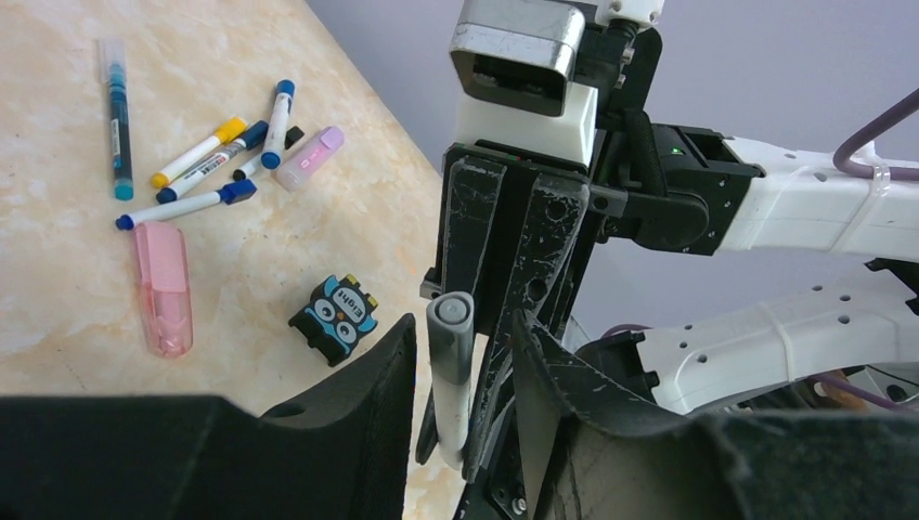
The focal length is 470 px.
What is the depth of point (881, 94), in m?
0.517
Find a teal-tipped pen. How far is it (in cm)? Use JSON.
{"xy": [117, 120], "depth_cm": 30.6}
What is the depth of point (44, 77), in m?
0.291
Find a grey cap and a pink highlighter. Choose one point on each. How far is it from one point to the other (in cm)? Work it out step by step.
Grey cap: pixel (450, 326), depth: about 11.7 cm
Pink highlighter: pixel (164, 286), depth: about 26.8 cm
Difference in the image plane: about 17.1 cm
Depth difference = 26.8 - 11.7 = 15.1 cm
Straight-line distance = sqrt(difference in the image plane^2 + depth difference^2) = sqrt(17.1^2 + 15.1^2) = 22.8 cm
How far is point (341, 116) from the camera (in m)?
0.546
